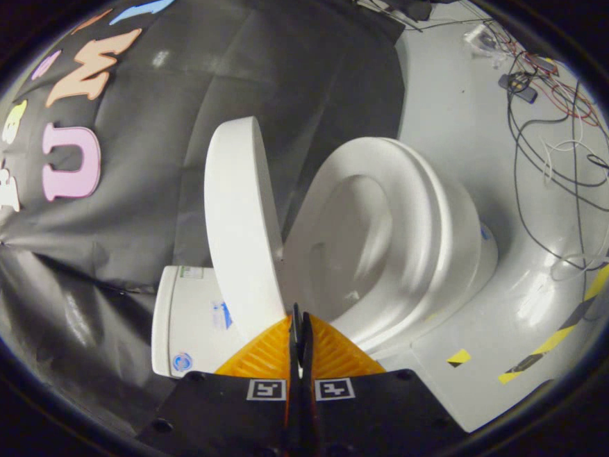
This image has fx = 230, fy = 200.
depth from camera for the white tank at [187, 321]
(in cm) Roughly is fine. Answer in JSON.
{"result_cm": 38}

For this image, determine the depth of the seat at [402, 199]. (in cm) Roughly is fine. Answer in JSON.
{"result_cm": 22}

If I drew a straight line from the seat at [402, 199] to the pale glossy floor at [464, 109], how long would it be? (in cm) Roughly is fine. Answer in JSON.
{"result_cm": 58}

Tell me how far it is between pixel [176, 333] and the white tank at [187, 321]. (in cm) Roughly is fine. Answer in JSON.
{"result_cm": 4}

What distance separates pixel [496, 187] from the camera? (in cm) Roughly is fine. Answer in JSON.
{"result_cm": 40}

